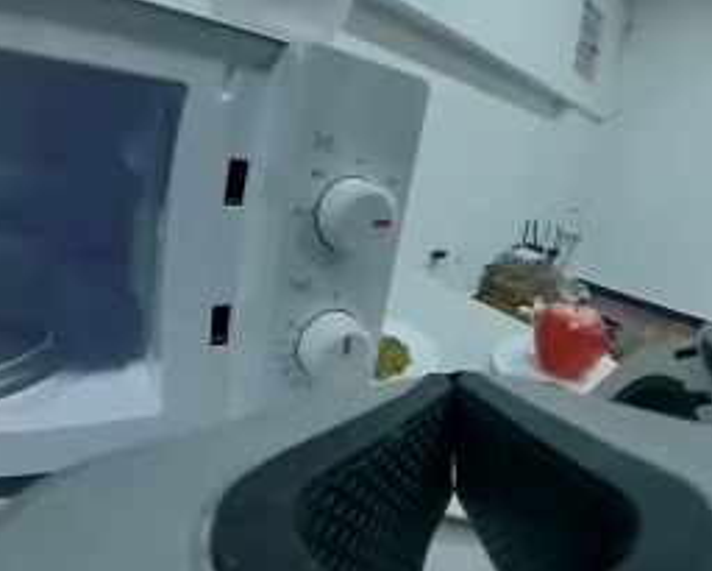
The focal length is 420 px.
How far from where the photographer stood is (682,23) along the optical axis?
2147 millimetres

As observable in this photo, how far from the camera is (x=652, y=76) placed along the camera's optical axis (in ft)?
8.012

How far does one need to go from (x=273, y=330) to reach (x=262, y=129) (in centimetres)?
10.2

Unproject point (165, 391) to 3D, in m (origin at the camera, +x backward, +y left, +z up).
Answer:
(-0.243, 0.107, -0.061)

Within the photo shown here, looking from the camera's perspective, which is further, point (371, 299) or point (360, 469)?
point (371, 299)

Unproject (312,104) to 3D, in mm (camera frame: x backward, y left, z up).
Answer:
(-187, 23, 83)

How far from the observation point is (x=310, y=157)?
0.198 meters

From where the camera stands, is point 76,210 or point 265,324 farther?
point 76,210

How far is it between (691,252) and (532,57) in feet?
6.446

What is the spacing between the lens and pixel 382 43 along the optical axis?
148.5 centimetres

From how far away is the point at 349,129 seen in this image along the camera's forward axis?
0.202 m

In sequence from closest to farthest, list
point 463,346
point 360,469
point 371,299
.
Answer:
point 360,469 < point 371,299 < point 463,346

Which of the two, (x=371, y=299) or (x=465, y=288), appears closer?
(x=371, y=299)

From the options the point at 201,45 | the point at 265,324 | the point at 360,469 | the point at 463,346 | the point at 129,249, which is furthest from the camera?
the point at 463,346

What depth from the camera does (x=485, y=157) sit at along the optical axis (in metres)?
2.131

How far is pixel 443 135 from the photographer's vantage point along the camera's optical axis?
6.185 ft

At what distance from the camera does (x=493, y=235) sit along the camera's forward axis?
2454 mm

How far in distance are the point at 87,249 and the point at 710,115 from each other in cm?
351.8

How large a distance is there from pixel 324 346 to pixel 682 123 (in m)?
3.428

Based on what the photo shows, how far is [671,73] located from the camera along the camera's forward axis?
7.621ft

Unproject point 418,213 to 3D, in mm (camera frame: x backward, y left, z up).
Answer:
(-1990, -293, 341)

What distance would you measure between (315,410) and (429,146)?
6.273 feet

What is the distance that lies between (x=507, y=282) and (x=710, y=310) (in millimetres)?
1691
